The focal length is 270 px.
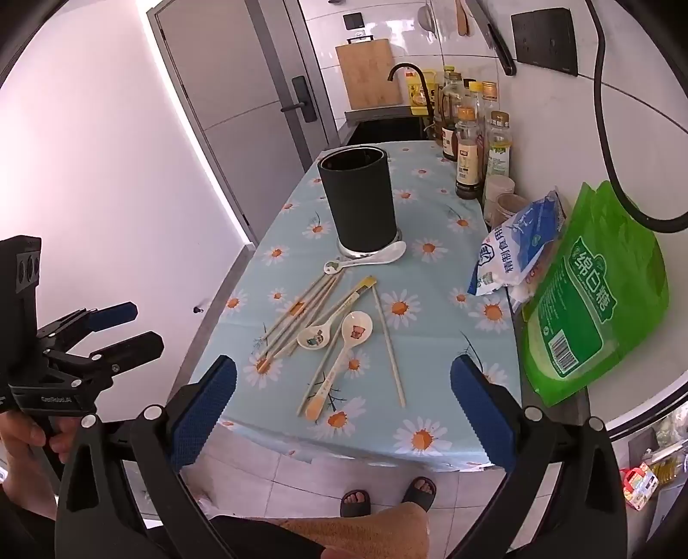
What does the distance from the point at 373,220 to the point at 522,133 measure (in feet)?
1.054

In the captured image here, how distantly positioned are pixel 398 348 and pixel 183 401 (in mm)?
286

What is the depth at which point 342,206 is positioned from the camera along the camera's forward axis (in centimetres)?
38.6

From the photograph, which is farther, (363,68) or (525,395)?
(363,68)

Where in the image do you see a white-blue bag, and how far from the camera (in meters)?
(516,254), 0.301 meters

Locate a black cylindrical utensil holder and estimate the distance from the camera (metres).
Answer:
(360, 200), 0.371 metres

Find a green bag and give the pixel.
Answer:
(596, 301)

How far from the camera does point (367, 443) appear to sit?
0.832 feet

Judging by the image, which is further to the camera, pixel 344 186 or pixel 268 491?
pixel 268 491

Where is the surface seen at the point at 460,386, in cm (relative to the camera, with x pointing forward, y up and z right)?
(9.6, -4.2, 5.0)

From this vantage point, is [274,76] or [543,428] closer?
[543,428]

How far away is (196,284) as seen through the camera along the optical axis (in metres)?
1.609

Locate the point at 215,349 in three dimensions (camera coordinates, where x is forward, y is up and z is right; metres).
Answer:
(0.390, -0.106, -0.205)

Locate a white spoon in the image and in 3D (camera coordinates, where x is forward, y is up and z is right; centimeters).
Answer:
(369, 259), at (43.5, 4.2, 4.7)

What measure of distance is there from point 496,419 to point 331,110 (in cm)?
146.9

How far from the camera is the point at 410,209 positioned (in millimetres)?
515

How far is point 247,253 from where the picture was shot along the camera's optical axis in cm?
205.3

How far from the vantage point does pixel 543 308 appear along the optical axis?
0.235 meters

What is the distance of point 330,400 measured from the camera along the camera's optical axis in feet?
0.982

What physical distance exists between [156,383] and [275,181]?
149.9cm

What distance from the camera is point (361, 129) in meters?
1.089
